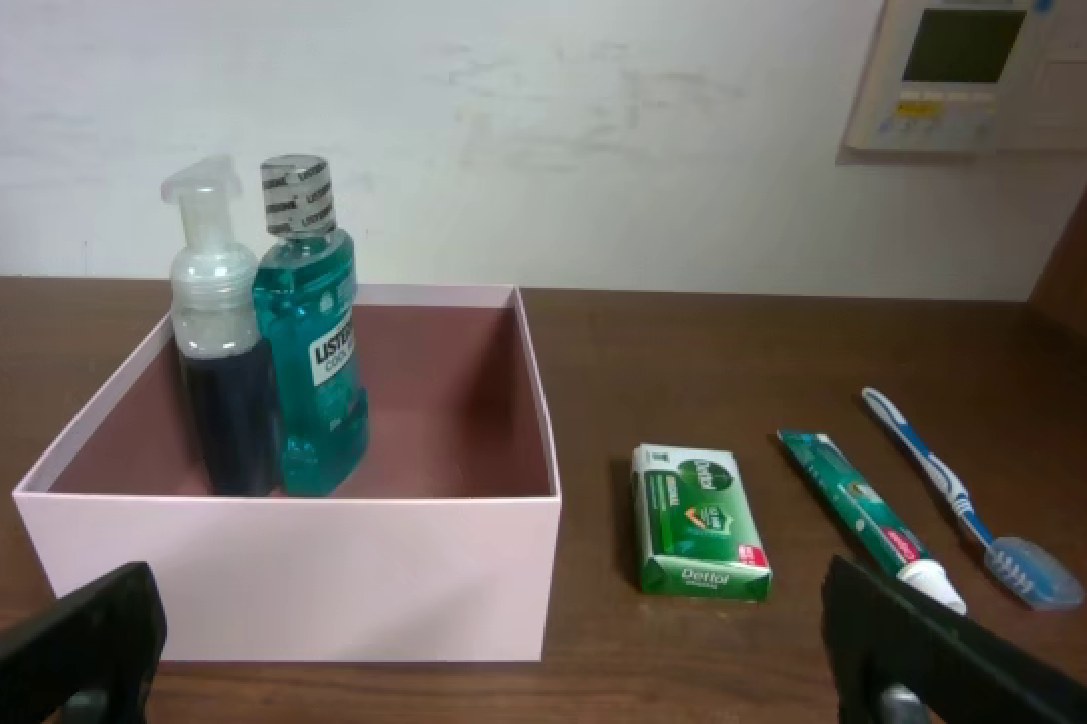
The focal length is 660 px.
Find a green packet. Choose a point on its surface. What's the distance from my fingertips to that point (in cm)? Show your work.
Where the fingertips would meet: at (474, 599), depth ≈ 9.5 cm
Green packet: at (697, 533), depth ≈ 30.8 cm
Ahead = object depth − fingertip depth = 30.8 − 9.5 = 21.3 cm
Right of the fingertips ≈ 10.5 cm
Down from the fingertips ≈ 4.8 cm
Total distance = √(ahead² + right² + down²) = √(21.3² + 10.5² + 4.8²) = 24.2 cm
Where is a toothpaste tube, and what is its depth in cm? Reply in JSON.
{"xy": [868, 515], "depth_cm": 33.5}
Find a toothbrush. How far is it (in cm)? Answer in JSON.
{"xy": [1025, 566], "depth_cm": 31.3}
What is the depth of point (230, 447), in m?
0.333
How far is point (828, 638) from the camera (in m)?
0.093
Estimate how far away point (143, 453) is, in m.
0.315
